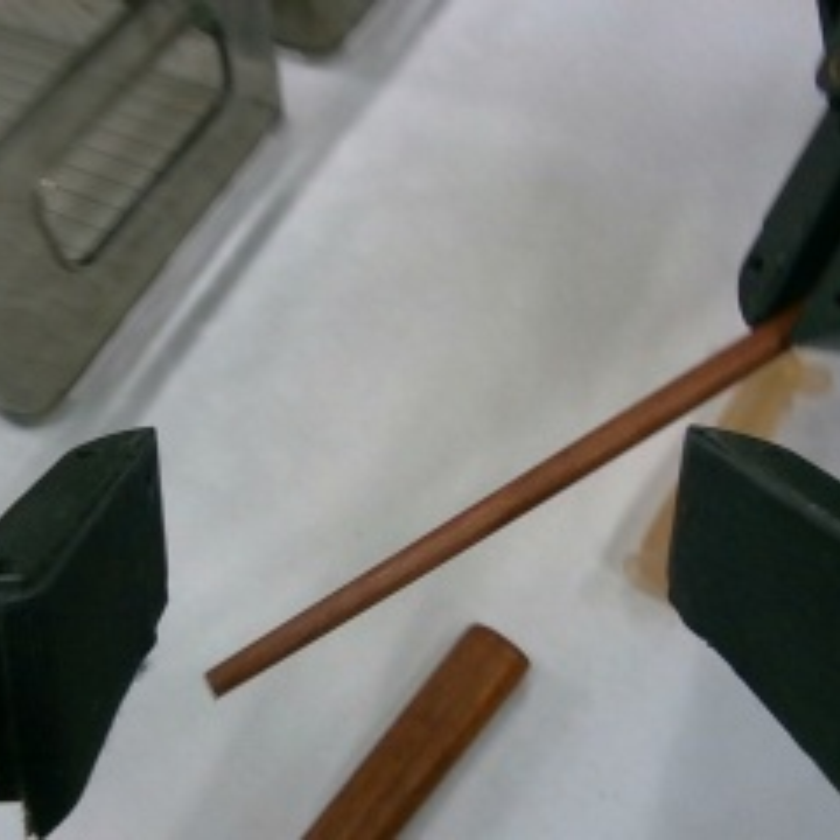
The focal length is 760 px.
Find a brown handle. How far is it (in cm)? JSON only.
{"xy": [463, 694], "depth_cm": 16.5}
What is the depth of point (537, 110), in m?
0.274
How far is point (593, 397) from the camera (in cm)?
21.4
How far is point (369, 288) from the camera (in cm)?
23.6
